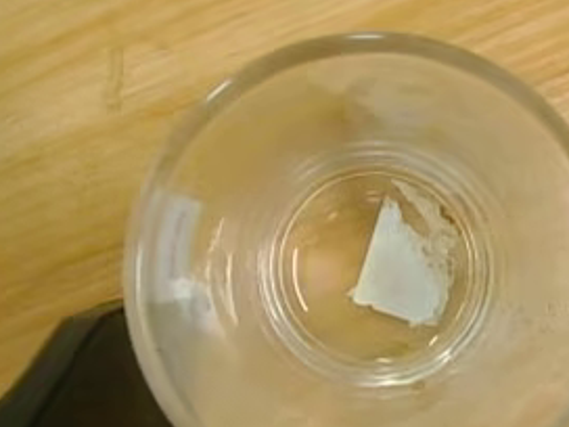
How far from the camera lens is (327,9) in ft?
0.568

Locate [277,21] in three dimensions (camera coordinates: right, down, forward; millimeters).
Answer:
(-1, -48, 175)

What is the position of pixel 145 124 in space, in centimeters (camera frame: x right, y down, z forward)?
(-3.4, -2.2, 17.8)

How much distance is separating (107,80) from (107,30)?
0.040 feet

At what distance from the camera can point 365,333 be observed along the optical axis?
0.547ft

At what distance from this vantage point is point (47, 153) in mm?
181

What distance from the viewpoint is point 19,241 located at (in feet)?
0.594

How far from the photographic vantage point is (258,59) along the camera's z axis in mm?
168

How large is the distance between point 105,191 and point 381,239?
7.3 cm

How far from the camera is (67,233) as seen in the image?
180 millimetres

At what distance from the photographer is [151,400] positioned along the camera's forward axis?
0.109m

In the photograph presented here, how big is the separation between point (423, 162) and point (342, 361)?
0.189ft

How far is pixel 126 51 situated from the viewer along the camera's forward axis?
0.586ft

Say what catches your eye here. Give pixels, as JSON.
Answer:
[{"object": "glass", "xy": [369, 137]}]
